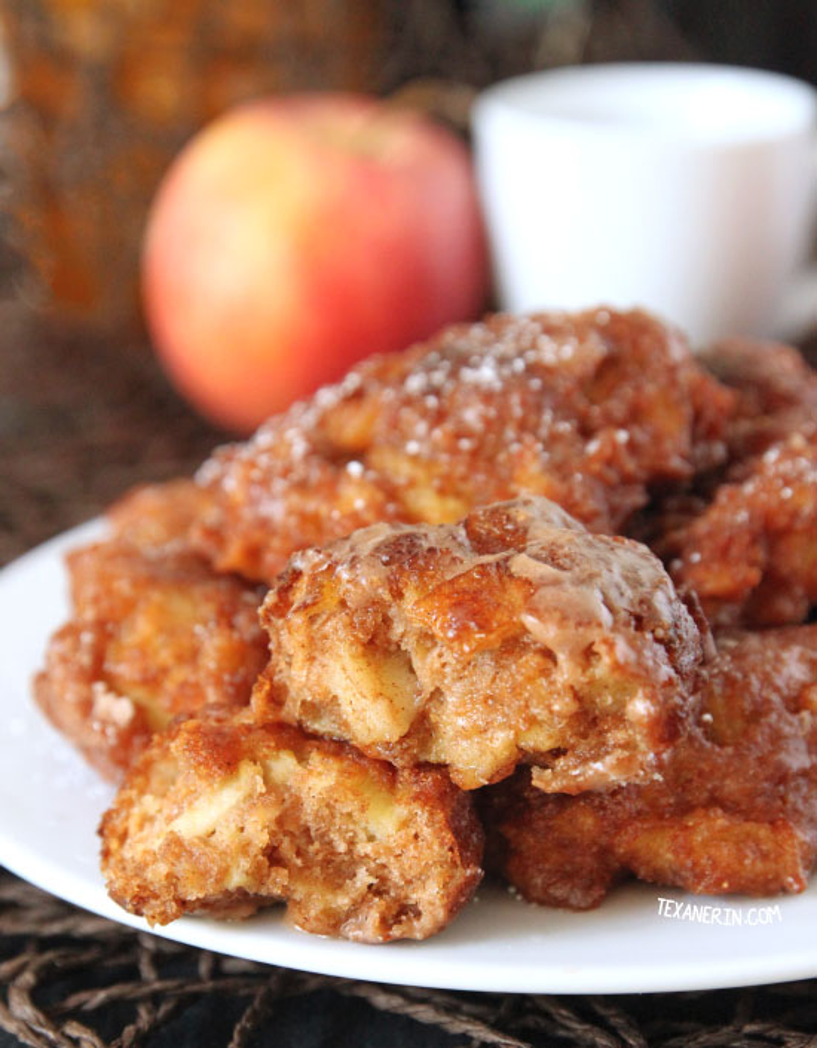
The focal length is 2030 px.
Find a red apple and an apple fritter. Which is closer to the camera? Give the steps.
Red apple: pixel (306, 248), depth ≈ 45.3 cm
Apple fritter: pixel (473, 434), depth ≈ 30.0 cm
Depths: 30.0 < 45.3
Closer: apple fritter
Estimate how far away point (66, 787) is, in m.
0.292
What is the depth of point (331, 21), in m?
0.529
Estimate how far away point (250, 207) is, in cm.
45.9
